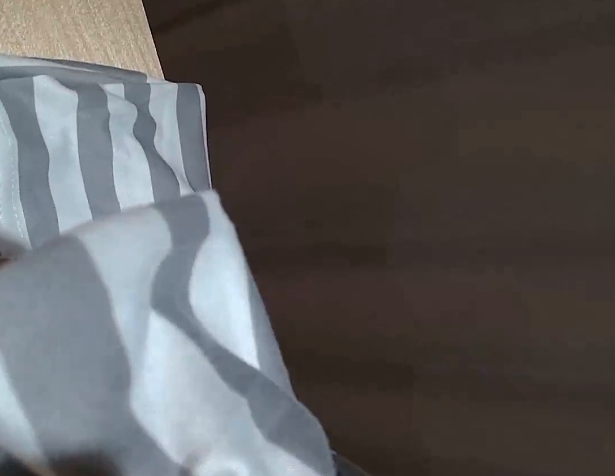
How much distance separates the camera from the surface at column 370, row 116?
(A) 142.7 centimeters (B) 82.4 centimeters
(B)
I'd like the distance from the camera to the surface at column 312, row 356.
(A) 876.7 centimeters (B) 214.4 centimeters (C) 433.5 centimeters (D) 106.0 centimeters
(D)
Quick one: the surface at column 492, row 240 nearer the lens than the surface at column 606, row 111?
(A) No (B) Yes
(A)
Where along the depth axis is the surface at column 592, row 341, counting from the camera?
(A) 313.8 centimeters (B) 72.3 centimeters (C) 150.6 centimeters (D) 653.8 centimeters
(B)
What's the distance from my viewpoint to the surface at column 414, row 23?
(A) 140.3 centimeters (B) 74.1 centimeters
(B)
The surface at column 542, row 392 from the surface at column 414, row 23, distance?
(A) 82.0 centimeters (B) 55.2 centimeters
(B)
The surface at column 606, row 111 from the surface at column 592, row 341, distance?
(A) 79.9 centimeters (B) 49.1 centimeters (C) 18.6 centimeters (D) 30.2 centimeters
(D)
Quick one: depth of the surface at column 542, row 392?
(A) 138.9 centimeters (B) 78.5 centimeters
(B)
